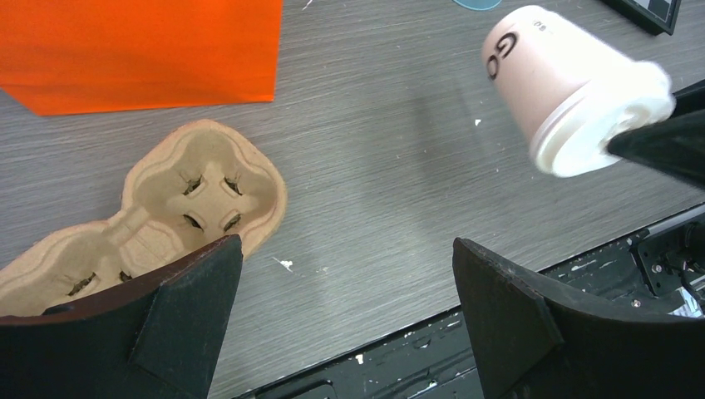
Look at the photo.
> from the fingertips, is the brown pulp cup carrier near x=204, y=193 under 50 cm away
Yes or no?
yes
